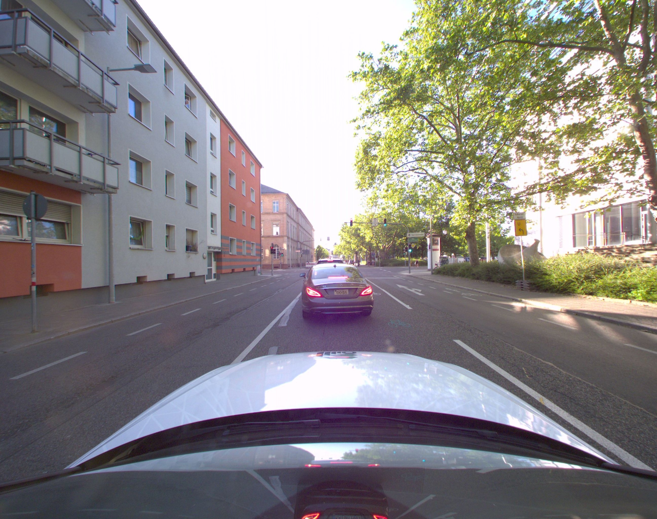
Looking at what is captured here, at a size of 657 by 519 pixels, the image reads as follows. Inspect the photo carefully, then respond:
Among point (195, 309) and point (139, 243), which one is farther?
point (139, 243)

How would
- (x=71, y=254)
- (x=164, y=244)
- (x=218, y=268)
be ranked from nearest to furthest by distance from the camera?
(x=71, y=254)
(x=164, y=244)
(x=218, y=268)

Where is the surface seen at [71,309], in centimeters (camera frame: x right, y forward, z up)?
(-852, 801, -165)

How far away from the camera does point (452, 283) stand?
14888 millimetres

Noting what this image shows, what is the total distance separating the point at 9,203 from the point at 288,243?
40.2m

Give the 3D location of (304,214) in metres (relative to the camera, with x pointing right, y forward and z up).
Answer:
(-7.51, 63.92, 11.17)

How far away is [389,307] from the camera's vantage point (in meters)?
7.94

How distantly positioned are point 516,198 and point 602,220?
44.5 ft

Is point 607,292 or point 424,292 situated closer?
point 607,292

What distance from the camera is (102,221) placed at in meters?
8.99

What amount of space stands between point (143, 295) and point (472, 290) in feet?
50.8

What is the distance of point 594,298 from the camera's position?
27.1 ft

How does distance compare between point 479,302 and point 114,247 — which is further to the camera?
point 114,247

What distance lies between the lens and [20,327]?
600cm

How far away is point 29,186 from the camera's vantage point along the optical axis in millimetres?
6863

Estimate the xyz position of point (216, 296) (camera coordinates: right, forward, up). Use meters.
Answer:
(-5.40, 11.37, -1.76)

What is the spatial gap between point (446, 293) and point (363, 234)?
152ft

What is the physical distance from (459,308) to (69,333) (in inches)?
403

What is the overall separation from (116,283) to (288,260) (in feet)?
119

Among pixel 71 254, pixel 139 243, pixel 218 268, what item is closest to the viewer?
pixel 71 254

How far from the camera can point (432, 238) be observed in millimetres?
27965

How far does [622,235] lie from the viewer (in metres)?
18.8

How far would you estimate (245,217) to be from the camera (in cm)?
2328
